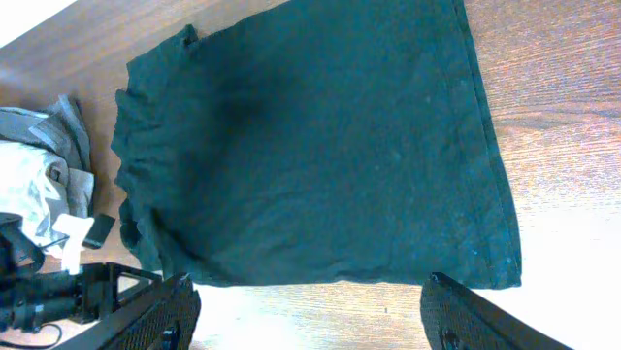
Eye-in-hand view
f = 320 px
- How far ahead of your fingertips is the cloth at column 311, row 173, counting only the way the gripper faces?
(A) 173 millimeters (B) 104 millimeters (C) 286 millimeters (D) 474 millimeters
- C
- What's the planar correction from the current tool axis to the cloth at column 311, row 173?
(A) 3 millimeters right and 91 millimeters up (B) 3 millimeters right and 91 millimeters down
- B
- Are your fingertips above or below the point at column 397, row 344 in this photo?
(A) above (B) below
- A
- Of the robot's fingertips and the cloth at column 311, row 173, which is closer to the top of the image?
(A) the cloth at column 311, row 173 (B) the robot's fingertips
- A
